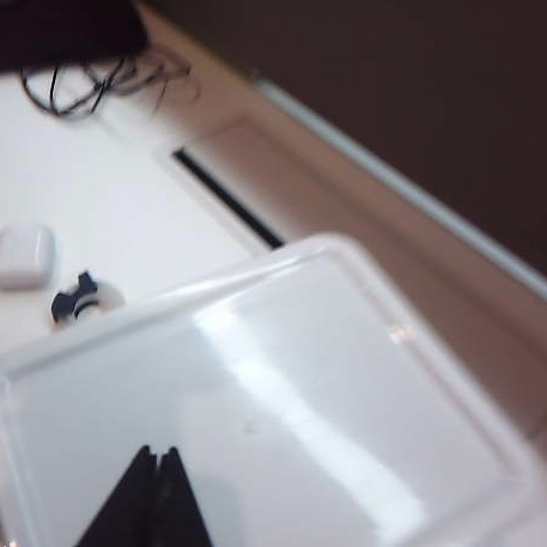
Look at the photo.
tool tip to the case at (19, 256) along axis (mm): 284
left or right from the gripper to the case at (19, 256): left
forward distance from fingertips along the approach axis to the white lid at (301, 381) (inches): 3.4
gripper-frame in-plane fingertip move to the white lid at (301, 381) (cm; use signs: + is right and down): 4.0, 6.1
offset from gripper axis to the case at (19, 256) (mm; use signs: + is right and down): -141, 131
